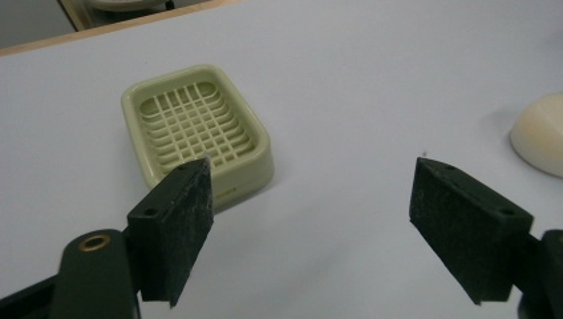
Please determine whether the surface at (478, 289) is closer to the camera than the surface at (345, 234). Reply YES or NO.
YES
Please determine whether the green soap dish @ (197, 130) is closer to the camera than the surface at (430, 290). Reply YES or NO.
NO
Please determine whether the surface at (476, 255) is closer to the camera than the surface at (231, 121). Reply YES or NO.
YES
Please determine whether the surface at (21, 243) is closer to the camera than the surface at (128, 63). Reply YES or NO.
YES
